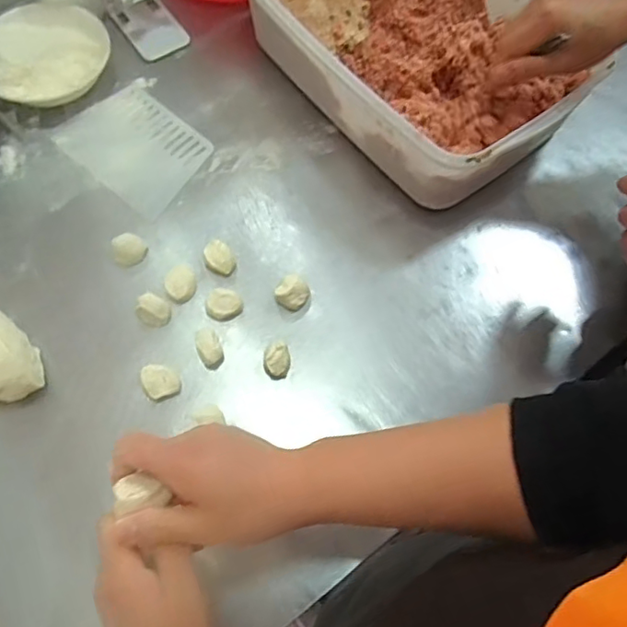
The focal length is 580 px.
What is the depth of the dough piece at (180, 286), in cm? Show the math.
Endpoints: (180, 264), (180, 304)
True size ≈ 4.0 cm
Apparent size = 304 - 264 = 40 px
Distance = focal length * true size / apparent size = 580 * 4.0 / 40 = 58.0 cm
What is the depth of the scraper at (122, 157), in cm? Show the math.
Endpoints: (75, 115), (170, 204)
True size ≈ 14.7 cm
Apparent size = sqrt((170 - 75)^2 + (204 - 115)^2) = 130 px
Distance = focal length * true size / apparent size = 580 * 14.7 / 130 = 65.6 cm
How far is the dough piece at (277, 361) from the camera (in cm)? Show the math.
Endpoints: (277, 342), (277, 380)
True size ≈ 3.6 cm
Apparent size = 380 - 342 = 38 px
Distance = focal length * true size / apparent size = 580 * 3.6 / 38 = 54.9 cm
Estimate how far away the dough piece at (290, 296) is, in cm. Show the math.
Endpoints: (304, 280), (282, 307)
True size ≈ 3.5 cm
Apparent size = sqrt((304 - 282)^2 + (307 - 280)^2) = 35 px
Distance = focal length * true size / apparent size = 580 * 3.5 / 35 = 58.0 cm
